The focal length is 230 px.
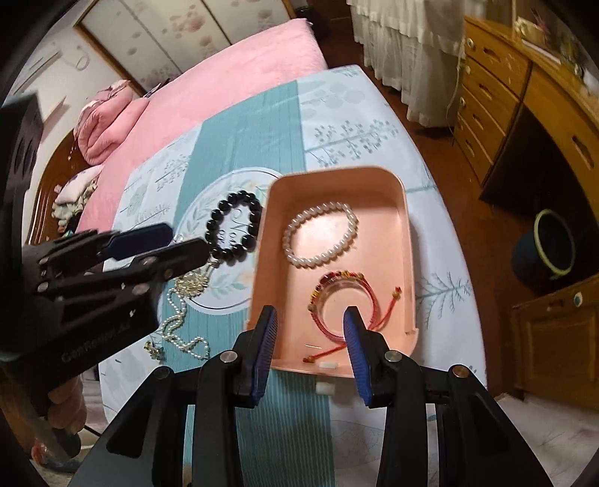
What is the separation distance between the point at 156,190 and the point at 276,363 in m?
0.43

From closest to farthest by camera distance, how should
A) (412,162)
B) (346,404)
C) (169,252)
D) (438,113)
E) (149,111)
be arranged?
(169,252)
(346,404)
(412,162)
(438,113)
(149,111)

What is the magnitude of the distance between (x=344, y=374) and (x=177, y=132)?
1.03 meters

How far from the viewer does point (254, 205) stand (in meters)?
0.27

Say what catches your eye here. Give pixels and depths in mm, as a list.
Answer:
- bed (246, 124): 361 mm

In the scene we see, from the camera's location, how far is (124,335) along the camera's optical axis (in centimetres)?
6.2

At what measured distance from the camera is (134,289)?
7.3cm

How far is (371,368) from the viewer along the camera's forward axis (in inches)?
2.89

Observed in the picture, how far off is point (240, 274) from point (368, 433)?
220 millimetres

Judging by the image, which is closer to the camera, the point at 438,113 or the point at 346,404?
the point at 346,404

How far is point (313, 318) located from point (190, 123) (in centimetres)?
94.1

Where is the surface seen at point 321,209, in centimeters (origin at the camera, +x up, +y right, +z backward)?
(5.2, 1.3, -24.5)

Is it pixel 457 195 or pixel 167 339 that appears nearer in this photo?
pixel 167 339

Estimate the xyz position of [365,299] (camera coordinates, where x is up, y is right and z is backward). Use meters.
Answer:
(-0.038, 0.052, -0.205)

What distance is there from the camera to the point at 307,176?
0.724 ft

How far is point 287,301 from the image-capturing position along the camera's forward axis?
0.740 feet

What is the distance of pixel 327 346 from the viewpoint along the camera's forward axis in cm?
20.1

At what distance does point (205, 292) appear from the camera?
265 mm
